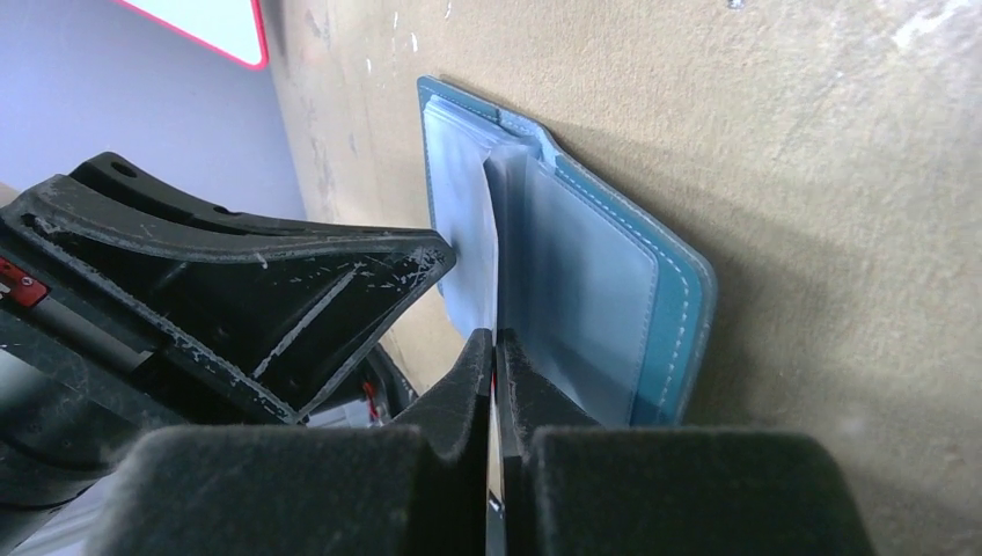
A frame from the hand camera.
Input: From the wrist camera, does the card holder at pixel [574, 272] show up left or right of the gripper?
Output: right
